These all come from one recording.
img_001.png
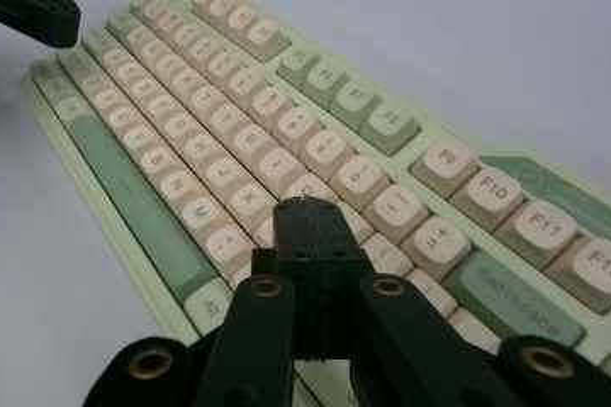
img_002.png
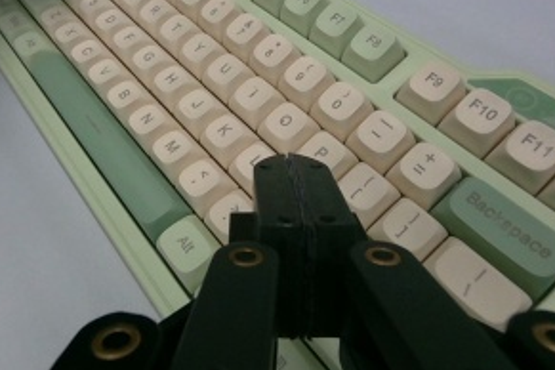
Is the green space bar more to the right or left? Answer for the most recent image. left
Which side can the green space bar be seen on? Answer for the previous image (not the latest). left
